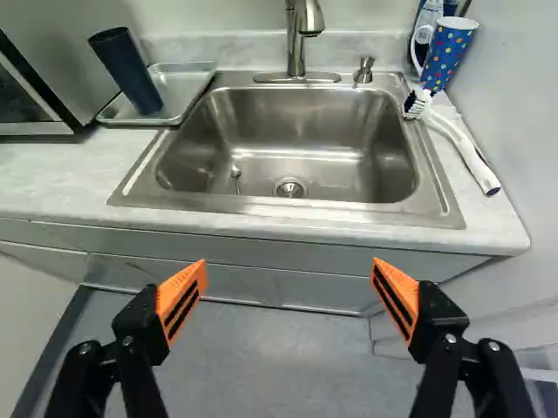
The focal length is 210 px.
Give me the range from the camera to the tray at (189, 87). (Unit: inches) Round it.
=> 25 inches
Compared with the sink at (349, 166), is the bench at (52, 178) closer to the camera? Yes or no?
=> Yes
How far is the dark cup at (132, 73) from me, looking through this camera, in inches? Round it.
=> 19 inches
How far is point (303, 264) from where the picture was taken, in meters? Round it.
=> 0.46 meters
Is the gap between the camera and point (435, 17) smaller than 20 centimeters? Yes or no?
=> No
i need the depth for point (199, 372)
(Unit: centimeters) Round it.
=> 94 centimeters
